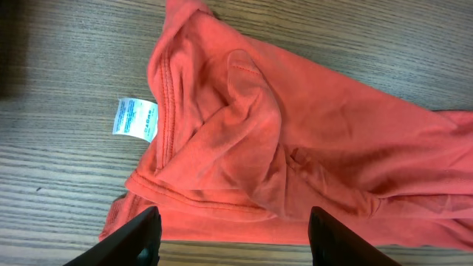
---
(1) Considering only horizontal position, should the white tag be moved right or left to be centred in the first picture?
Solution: Right.
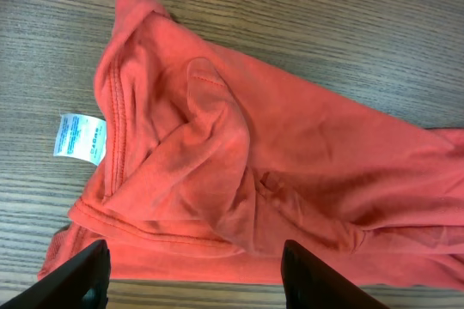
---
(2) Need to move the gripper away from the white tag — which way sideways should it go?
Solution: Right.
